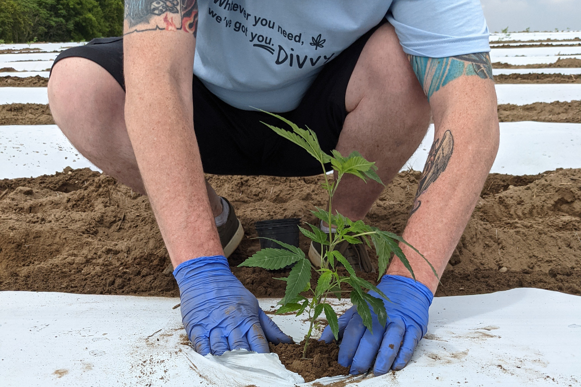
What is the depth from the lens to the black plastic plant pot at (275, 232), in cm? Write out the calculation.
Opposite edges: (254, 226), (300, 222)
True span across the view ≈ 19.7 cm
Span in the image = √((300 - 254)² + (226 - 222)²) = 46 px
Focal length ≈ 440 px
Distance = focal length · true span / span in the image = 440 · 19.7 / 46 = 188.4 cm
